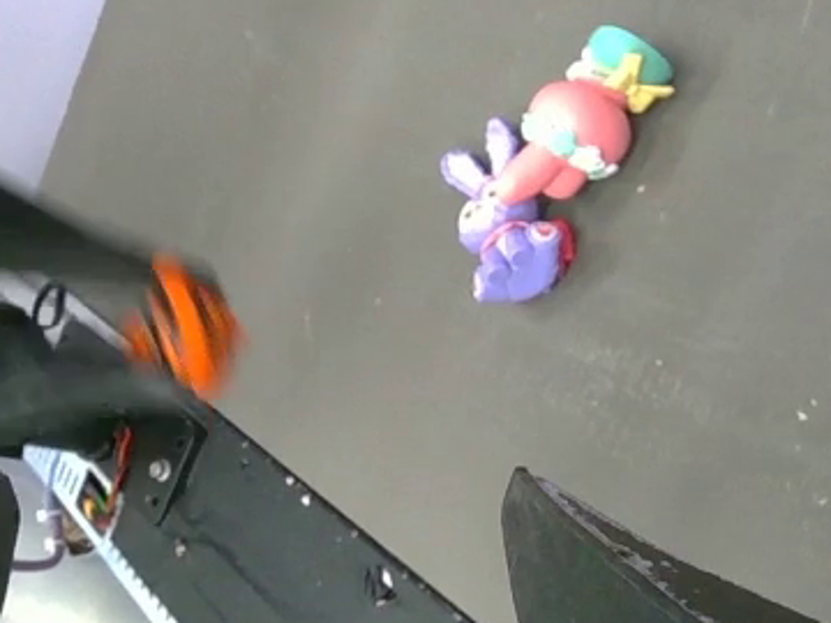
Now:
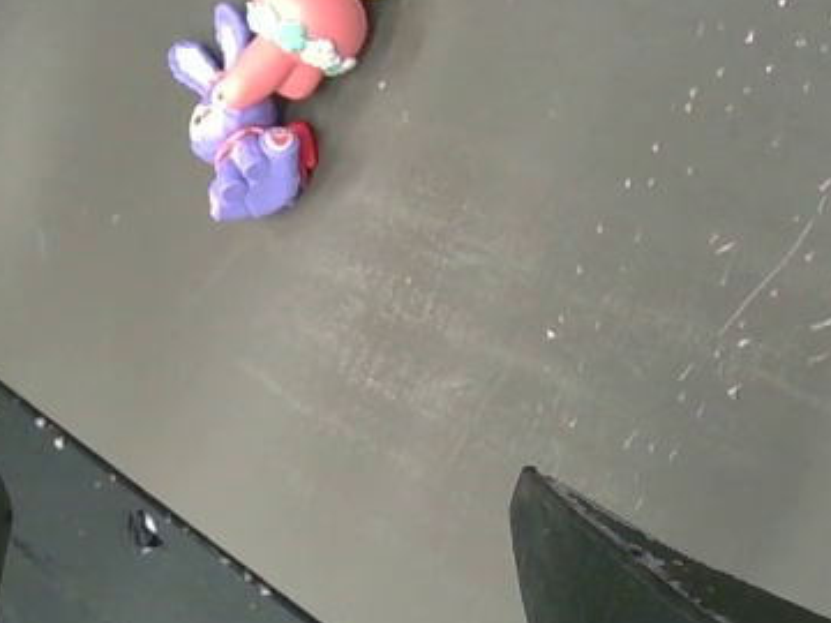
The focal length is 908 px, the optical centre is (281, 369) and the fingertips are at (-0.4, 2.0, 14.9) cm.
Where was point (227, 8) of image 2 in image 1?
[499, 122]
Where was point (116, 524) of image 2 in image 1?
[353, 577]
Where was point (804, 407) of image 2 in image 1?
out of view
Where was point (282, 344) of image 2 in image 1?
[531, 417]
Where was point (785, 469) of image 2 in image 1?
out of view
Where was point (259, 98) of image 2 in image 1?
[527, 196]
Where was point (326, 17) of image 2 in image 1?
[595, 127]
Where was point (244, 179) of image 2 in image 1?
[509, 265]
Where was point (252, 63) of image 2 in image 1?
[524, 165]
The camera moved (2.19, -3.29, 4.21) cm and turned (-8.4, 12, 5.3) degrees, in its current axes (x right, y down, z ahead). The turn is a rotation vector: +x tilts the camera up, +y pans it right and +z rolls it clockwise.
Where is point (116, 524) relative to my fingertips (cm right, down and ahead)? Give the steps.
In image 1: (353, 577)
Lens distortion: small
With the camera's turn undone = (353, 577) rotated by (8.4, -12, -5.3) degrees = (175, 442)
Shift in y = 442 - 524 = -82 px
Pixels from centre = 442 - 369 = 73 px
Depth = (focal length × move down - pixels from centre × move ahead) / shift = (908 × (-3.29) - 73 × 4.21) / (-82) = (-2987.32 - 307.33) / (-82) = -3294.65 / (-82) = 40.2 cm
Right of the camera = (x - centre x) × depth / focal length = (116 - 281) × 40.2 / 908 = -7.3 cm
Down from the camera = (y - centre y) × depth / focal length = (524 - 369) × 40.2 / 908 = 6.9 cm
From the fingertips = (right, down, depth) - fingertips = (-7.3, 6.9, 40.2) - (-0.4, 2.0, 14.9) = (-6.9, 4.9, 25.3) cm
Between the fingers? no
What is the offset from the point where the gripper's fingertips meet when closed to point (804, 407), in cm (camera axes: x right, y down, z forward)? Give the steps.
In image 1: out of view, so can't triangulate
Depth by eye ≈ 24.8 cm
Right of the camera ≈ 14.5 cm
Down from the camera ≈ 1.0 cm
From the fingertips = (right, down, depth) - fingertips = (14.5, 1.0, 24.8) - (-0.4, 2.0, 14.9) = (14.9, -1.0, 9.9) cm
Between the fingers? no
